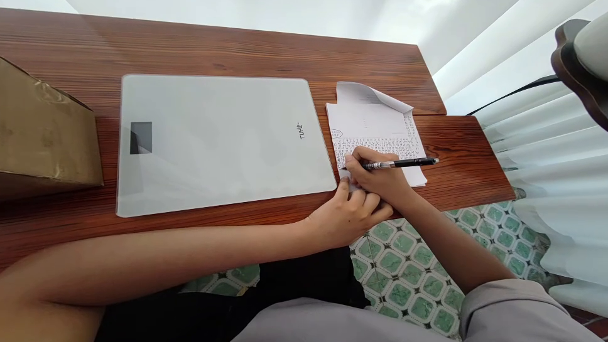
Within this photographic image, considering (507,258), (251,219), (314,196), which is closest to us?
(251,219)

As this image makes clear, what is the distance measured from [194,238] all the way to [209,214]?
0.054m

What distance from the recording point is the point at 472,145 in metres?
0.376

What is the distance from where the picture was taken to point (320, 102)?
0.354 m

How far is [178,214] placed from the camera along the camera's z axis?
0.873 feet

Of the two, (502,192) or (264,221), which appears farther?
(502,192)

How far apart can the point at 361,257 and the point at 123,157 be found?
0.805 metres

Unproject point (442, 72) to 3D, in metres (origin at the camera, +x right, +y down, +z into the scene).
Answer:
(0.328, -0.309, 0.443)

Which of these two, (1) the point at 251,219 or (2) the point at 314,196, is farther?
(2) the point at 314,196

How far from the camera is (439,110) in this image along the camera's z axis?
1.294 feet

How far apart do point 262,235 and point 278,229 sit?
0.019 m

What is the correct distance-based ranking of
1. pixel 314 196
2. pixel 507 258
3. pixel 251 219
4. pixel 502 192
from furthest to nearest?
pixel 507 258
pixel 502 192
pixel 314 196
pixel 251 219

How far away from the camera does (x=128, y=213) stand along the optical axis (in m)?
0.247

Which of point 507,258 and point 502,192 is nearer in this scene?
point 502,192

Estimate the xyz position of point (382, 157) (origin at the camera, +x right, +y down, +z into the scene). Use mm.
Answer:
(103, -23, 252)

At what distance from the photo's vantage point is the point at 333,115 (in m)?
0.347

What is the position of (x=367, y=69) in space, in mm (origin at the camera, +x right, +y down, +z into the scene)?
(132, -274, 400)

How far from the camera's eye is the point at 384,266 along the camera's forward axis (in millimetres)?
753

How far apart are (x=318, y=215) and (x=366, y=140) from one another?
19.5 cm

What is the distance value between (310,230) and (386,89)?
382 mm

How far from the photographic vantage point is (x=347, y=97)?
14.25 inches

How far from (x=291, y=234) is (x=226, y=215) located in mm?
97

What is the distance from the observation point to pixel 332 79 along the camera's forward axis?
37.3cm
